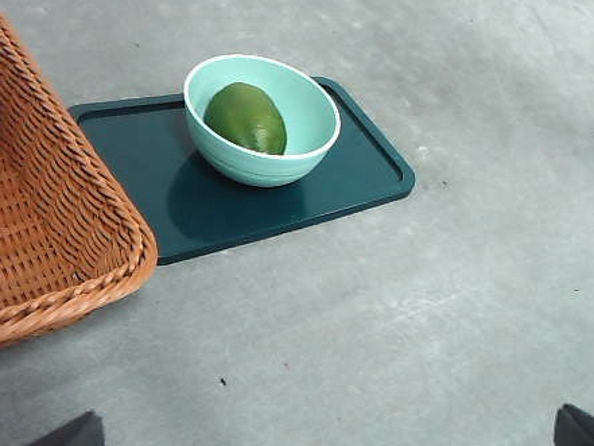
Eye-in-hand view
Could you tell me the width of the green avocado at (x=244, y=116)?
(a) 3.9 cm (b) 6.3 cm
(b) 6.3 cm
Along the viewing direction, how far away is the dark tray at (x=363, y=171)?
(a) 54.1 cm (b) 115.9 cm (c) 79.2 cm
(a) 54.1 cm
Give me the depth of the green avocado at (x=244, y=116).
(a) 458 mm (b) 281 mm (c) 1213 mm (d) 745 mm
(a) 458 mm
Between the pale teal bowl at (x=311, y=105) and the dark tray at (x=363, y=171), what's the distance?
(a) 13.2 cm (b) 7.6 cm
(b) 7.6 cm
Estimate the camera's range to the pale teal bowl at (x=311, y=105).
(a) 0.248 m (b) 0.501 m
(b) 0.501 m
